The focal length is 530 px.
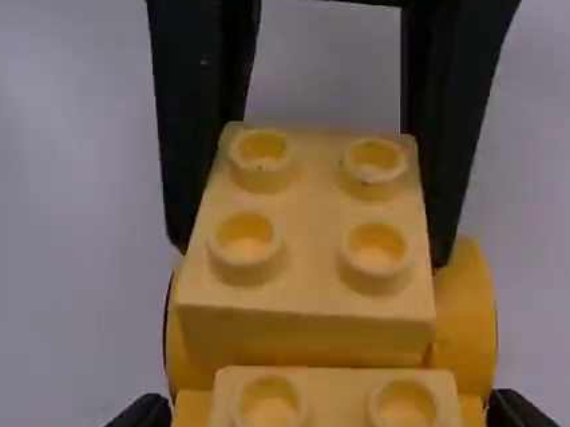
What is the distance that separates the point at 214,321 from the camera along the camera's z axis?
0.225 feet

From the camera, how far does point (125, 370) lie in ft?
0.373

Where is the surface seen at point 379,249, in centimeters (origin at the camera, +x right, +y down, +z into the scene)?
(1.3, 0.5, 7.2)

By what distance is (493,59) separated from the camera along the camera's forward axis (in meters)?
0.072

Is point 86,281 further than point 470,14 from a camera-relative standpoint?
Yes

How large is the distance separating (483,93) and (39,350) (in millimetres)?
105

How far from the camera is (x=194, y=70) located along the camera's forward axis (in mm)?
75

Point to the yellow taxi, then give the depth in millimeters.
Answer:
(309, 332), 67 millimeters

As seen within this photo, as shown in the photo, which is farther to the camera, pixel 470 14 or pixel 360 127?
pixel 360 127

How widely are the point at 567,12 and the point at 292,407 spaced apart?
0.256 metres

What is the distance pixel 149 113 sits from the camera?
185 mm

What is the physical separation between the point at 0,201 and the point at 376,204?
12.1 centimetres

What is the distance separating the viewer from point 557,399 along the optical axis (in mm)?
105

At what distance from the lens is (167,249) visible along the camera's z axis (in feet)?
0.456

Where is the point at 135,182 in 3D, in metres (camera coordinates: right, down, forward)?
(-0.043, -0.009, 0.159)

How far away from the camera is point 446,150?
7.5cm

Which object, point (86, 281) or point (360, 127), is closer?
point (86, 281)

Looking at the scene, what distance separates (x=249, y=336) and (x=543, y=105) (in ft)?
0.535
